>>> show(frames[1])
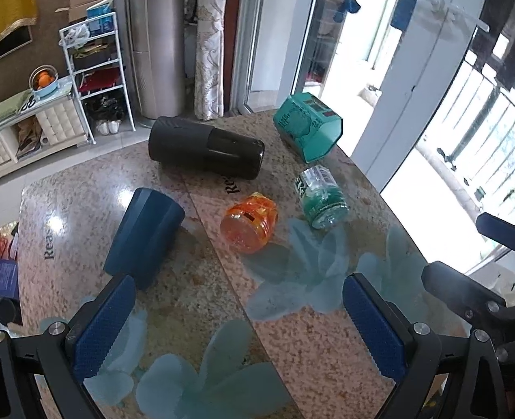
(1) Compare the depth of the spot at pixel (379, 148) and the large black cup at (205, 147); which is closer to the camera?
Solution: The large black cup at (205, 147).
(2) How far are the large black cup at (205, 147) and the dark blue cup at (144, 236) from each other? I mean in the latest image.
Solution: 6.3 inches.
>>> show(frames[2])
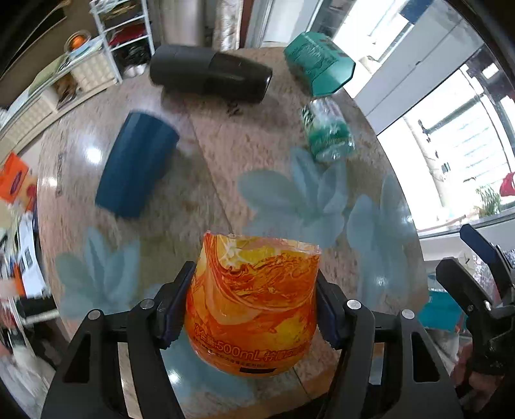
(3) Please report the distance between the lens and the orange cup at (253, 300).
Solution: 2.4 inches.
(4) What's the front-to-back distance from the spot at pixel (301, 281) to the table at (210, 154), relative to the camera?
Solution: 7.4 inches.
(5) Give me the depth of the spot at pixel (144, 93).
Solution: 10.1 inches.
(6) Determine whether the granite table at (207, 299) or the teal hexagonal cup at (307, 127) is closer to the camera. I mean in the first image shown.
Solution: The granite table.
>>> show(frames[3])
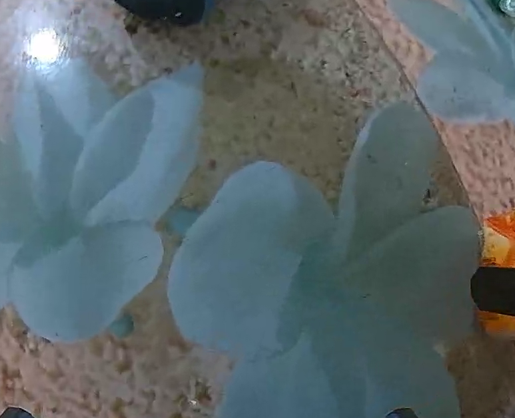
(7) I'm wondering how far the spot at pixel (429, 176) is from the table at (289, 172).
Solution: 3.2 inches.
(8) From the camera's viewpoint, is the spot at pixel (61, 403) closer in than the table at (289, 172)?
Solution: Yes.
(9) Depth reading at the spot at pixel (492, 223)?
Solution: 6.7 inches.
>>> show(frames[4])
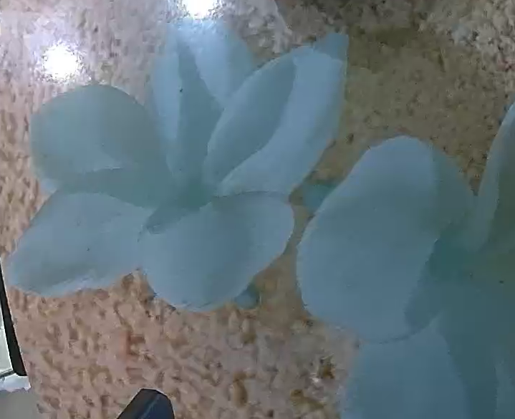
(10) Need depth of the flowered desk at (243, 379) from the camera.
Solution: 7.1 inches.
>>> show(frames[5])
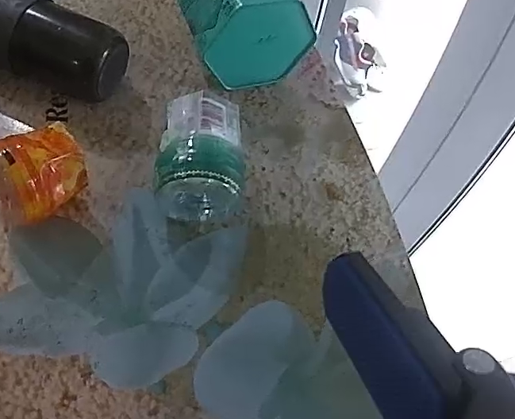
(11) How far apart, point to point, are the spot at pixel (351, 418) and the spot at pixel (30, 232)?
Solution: 10.5 inches.
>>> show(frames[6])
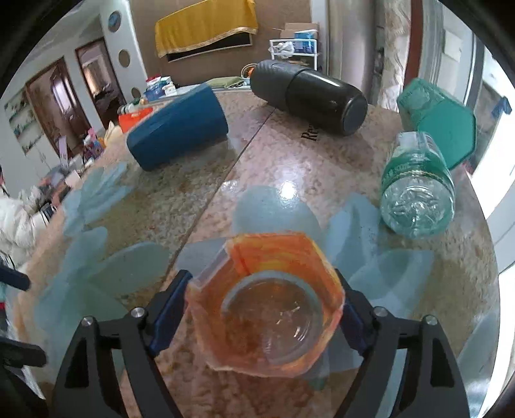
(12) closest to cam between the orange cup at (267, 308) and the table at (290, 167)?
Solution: The orange cup.
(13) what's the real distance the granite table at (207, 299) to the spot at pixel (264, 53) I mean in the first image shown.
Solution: 64.6 inches.
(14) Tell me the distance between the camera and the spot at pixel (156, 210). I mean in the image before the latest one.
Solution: 14.3 inches.
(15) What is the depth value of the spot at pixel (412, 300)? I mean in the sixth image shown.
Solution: 3.9 inches.
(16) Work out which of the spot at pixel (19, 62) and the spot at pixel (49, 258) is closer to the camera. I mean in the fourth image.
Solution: The spot at pixel (49, 258).
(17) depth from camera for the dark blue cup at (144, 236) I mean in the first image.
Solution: 10.5 inches.
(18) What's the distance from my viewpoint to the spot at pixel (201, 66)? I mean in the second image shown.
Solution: 8.0 inches.
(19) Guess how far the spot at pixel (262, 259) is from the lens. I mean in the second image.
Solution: 2.5 inches.
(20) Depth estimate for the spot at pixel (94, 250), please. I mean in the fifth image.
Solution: 13.3 inches.
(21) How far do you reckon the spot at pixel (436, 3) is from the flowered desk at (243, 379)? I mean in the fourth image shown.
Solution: 8.3 inches.
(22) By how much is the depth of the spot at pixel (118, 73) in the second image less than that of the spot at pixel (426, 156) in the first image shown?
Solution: 37.3 inches.
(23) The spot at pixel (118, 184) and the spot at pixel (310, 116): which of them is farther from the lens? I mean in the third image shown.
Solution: The spot at pixel (310, 116).
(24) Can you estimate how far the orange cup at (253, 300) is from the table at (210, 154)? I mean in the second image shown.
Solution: 9.0 inches.
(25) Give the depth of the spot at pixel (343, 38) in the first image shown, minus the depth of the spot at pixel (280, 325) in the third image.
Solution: 49.7 inches.
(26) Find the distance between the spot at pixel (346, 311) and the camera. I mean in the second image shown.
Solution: 2.8 inches.
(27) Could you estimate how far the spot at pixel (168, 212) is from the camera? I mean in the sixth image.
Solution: 6.8 inches.
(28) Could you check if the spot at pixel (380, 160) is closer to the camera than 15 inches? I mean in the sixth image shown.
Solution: Yes.
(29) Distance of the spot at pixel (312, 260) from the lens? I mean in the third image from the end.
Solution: 7.3 inches.
